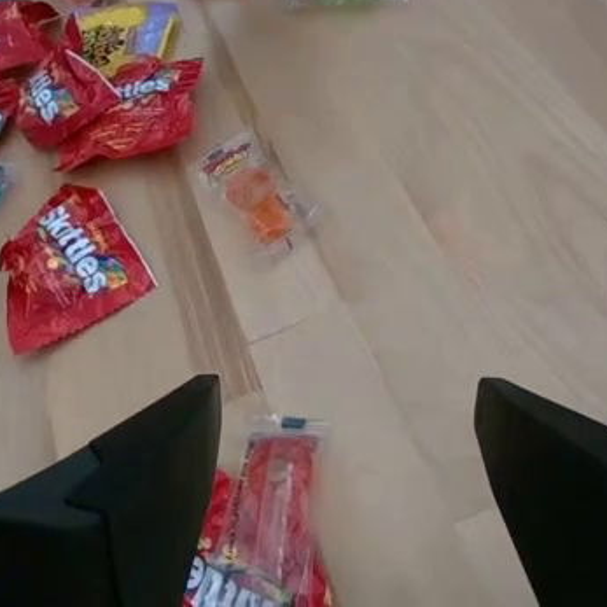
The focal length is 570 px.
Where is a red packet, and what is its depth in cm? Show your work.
Pixel: (77, 263)
Endpoints: (7, 298), (124, 228)
Size in the image = sqrt((124 - 7)^2 + (298 - 228)^2) = 136 px
Real size: about 6.4 cm
Depth = focal length * real size / size in the image = 570 * 6.4 / 136 = 26.8 cm
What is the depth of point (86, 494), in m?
0.061
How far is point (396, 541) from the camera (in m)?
0.199
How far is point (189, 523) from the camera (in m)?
0.084
